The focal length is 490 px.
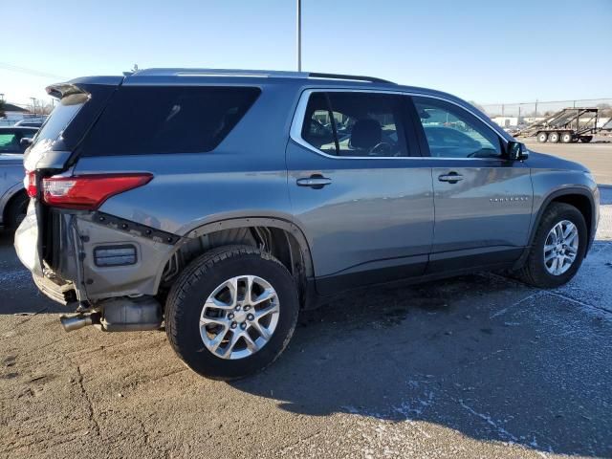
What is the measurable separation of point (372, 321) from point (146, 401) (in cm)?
190

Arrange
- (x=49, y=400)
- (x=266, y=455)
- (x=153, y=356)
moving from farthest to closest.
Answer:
1. (x=153, y=356)
2. (x=49, y=400)
3. (x=266, y=455)

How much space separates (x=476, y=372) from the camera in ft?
10.7

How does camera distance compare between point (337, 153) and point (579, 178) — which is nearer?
point (337, 153)

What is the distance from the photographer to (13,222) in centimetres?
666

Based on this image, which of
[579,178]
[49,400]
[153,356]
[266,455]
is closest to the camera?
[266,455]

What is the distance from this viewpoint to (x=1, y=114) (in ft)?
171

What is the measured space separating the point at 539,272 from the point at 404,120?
2.14 metres

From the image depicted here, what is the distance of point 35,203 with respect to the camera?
279cm

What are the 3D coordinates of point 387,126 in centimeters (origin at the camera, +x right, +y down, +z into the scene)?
(63, -80, 382)

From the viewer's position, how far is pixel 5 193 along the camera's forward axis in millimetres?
6508

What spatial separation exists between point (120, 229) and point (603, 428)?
2.85 m

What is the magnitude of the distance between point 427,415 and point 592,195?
10.9ft

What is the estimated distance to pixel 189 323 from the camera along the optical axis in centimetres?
292

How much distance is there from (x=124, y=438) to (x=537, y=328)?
3.13 m

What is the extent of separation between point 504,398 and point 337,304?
70.3 inches

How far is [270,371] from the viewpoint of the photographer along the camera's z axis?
3.31 metres

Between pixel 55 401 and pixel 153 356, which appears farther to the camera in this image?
pixel 153 356

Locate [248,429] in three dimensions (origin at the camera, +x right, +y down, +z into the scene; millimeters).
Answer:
(-316, 1095, 2693)

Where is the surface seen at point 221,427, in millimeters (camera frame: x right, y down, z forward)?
(-464, 1089, 2703)

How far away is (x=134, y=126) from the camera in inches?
113

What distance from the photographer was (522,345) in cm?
363

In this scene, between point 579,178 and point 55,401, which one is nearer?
point 55,401
